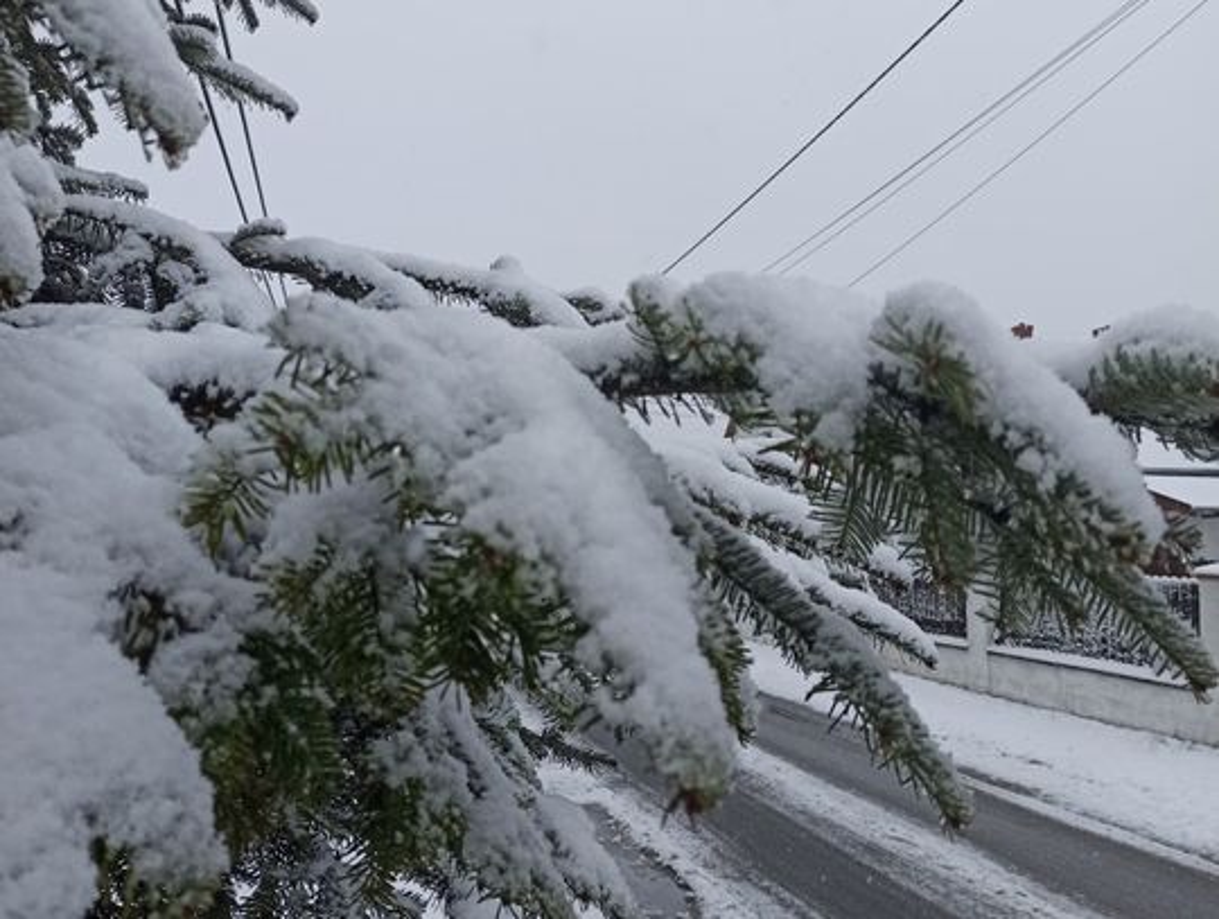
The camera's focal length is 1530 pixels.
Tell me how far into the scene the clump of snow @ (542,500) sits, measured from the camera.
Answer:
Looks like 86.1 cm.
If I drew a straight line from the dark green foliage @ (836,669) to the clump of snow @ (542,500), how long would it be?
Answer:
Roughly 26.5 cm.
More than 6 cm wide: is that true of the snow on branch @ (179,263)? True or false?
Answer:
true
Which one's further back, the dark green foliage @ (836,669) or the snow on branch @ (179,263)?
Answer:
the snow on branch
